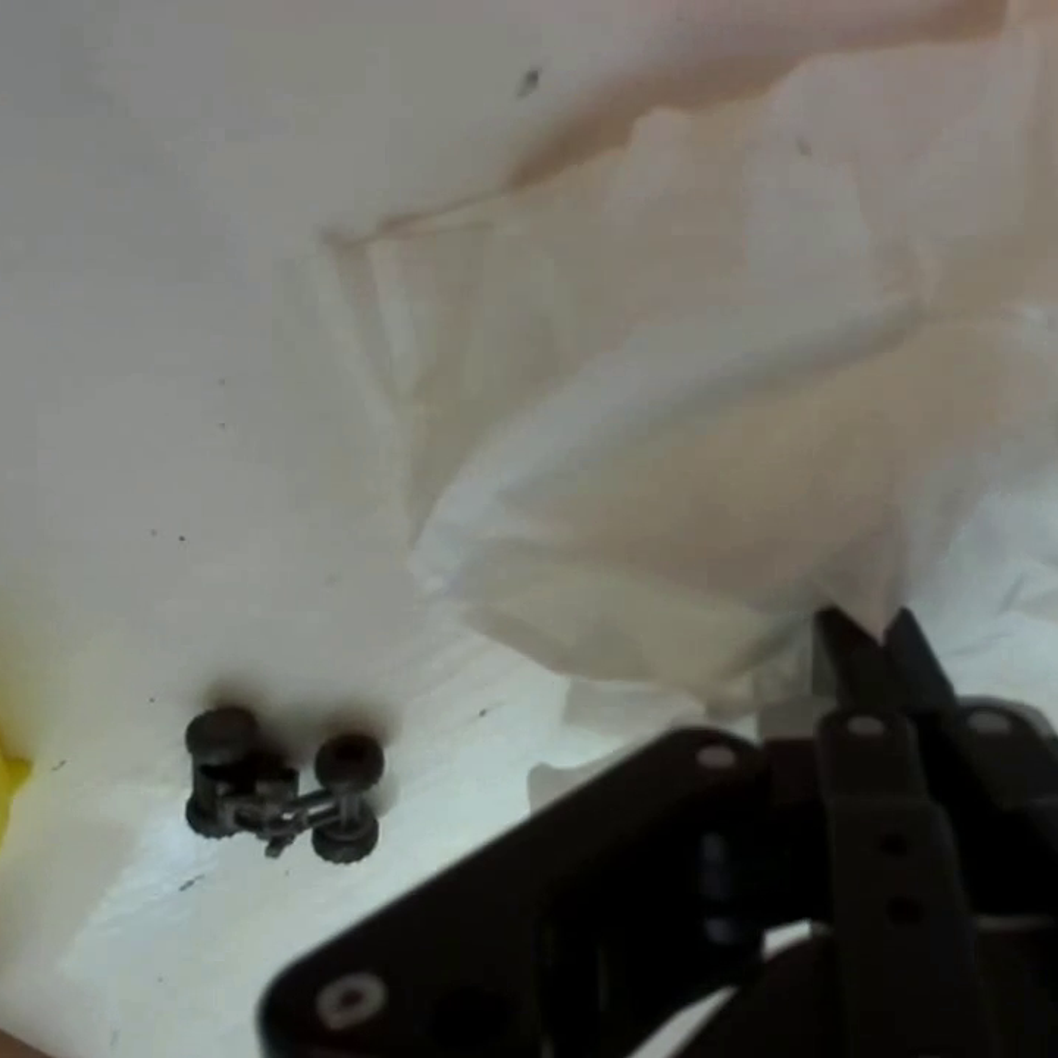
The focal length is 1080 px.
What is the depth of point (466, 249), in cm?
17.0
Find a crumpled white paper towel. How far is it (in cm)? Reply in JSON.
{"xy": [672, 469], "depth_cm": 17.0}
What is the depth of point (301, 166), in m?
0.169
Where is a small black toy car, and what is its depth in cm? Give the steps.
Position in the image: (284, 788)
Edge pixels: (192, 774), (370, 790)
Span in the image = √((370 − 192)² + (790 − 774)²) = 179 px
Actual span ≈ 3.5 cm
Depth = focal length × actual span ÷ span in the image = 1080 × 3.5 ÷ 179 = 21.1 cm
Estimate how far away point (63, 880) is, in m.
0.249
